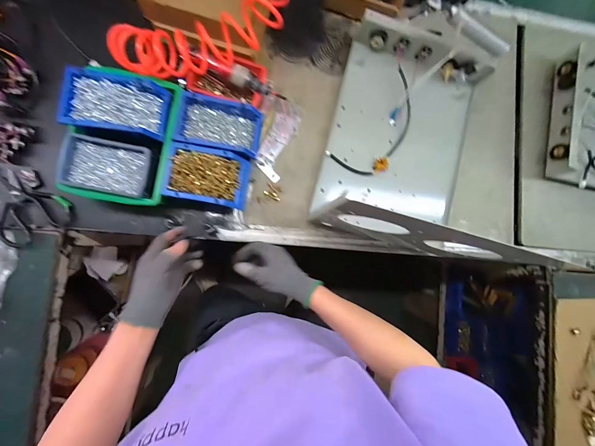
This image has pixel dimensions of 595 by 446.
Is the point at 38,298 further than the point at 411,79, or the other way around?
the point at 411,79

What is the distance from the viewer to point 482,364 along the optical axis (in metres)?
1.026

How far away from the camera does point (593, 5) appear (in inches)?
40.21

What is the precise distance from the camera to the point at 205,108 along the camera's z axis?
549mm

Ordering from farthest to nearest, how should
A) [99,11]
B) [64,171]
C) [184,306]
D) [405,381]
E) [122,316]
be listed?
[184,306] > [99,11] > [64,171] > [122,316] > [405,381]

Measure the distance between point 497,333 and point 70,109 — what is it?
1.417 m

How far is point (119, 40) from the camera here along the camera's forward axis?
1.547 feet

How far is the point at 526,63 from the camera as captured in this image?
2.360ft

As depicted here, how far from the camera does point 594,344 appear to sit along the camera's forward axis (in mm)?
649

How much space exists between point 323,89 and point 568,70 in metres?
0.605

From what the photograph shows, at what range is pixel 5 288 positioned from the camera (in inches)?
19.76

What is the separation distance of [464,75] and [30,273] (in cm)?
100.7

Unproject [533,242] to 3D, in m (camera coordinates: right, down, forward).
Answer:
(0.585, 0.048, 0.662)

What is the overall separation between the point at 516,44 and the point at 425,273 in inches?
31.89

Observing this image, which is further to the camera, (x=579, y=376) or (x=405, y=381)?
(x=579, y=376)

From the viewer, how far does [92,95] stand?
476 millimetres

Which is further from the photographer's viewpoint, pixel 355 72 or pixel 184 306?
pixel 184 306

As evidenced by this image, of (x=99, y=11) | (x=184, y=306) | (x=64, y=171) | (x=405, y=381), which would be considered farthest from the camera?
(x=184, y=306)

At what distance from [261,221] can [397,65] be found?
47.6 centimetres

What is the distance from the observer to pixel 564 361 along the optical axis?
629 mm

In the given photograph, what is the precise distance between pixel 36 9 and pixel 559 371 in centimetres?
139.8

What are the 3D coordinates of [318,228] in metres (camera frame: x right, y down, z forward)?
(0.050, 0.012, 0.618)

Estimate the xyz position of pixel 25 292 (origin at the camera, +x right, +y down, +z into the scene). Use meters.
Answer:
(-0.524, 0.135, 0.514)
